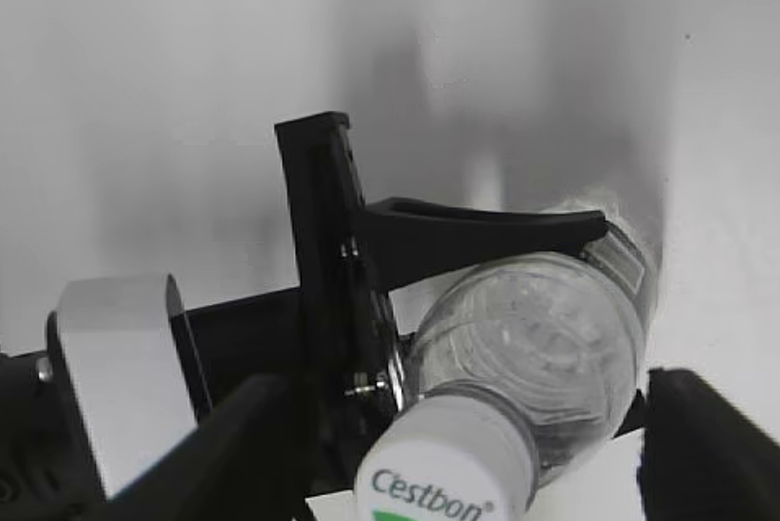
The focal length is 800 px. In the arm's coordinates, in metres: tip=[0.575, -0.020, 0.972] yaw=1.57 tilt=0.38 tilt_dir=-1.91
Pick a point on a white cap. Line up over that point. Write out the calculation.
White cap: at (446, 482)
Going straight down, the gripper lands at: (645, 183)
Error right in the picture ≈ -0.013 m
Error up in the picture ≈ -0.025 m
Picture right, in the arm's axes = (cos(yaw), sin(yaw)) = (cos(1.57), sin(1.57)) = (0.001, 1.000)
Picture up, in the arm's axes = (-sin(yaw), cos(yaw)) = (-1.000, 0.001)
Move = error right × picture right + error up × picture up = -0.013 × (0.001, 1.000) + (-0.025) × (-1.000, 0.001) = (0.025, -0.013) m
Goal = tip + move = (0.575, -0.020) + (0.025, -0.013) = (0.600, -0.033) m
Distance to move = √(0.025² + (-0.013)²) = 0.028 m
Lined up to begin with (within 0.02 m)? 0.028 ≥ 0.02, so no
